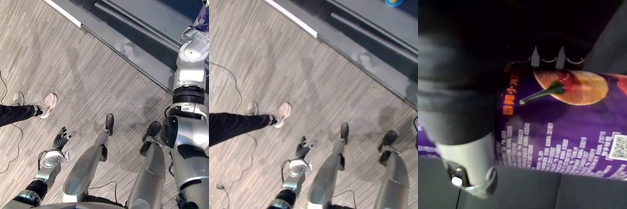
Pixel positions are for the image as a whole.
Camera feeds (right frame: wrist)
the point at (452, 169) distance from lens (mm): 64
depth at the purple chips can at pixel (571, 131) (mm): 70
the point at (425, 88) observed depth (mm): 49
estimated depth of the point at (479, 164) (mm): 65
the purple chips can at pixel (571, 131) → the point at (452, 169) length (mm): 63
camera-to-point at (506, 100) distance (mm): 72
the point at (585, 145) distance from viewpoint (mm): 70
